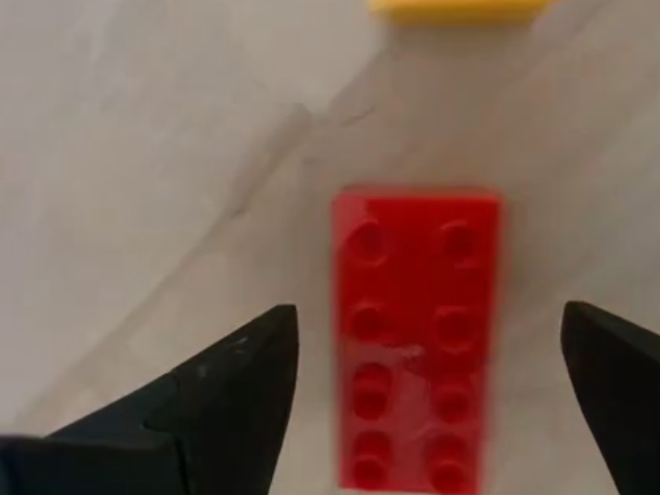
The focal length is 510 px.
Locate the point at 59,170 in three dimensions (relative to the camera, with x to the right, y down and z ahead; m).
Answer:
(-0.062, -0.018, 0.123)

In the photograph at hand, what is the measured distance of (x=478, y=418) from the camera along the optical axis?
0.096m

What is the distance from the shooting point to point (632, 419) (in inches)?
3.01

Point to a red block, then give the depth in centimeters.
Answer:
(415, 339), 9.4 centimeters

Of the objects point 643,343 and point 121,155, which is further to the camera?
point 121,155

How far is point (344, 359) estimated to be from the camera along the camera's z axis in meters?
0.099

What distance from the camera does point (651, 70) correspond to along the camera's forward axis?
96mm

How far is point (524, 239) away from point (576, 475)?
62 millimetres

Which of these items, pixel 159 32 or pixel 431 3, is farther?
pixel 159 32

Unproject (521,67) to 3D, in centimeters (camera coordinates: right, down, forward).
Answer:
(3.9, -3.7, 10.0)

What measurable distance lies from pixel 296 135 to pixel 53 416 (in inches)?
3.89

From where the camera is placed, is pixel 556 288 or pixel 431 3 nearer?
pixel 431 3

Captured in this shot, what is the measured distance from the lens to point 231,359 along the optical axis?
78 millimetres

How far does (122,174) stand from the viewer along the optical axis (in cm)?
12.1

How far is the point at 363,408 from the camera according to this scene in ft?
0.327

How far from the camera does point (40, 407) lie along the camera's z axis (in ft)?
0.463

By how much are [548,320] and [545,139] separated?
0.040 meters

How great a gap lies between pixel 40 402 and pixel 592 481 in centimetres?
14.2
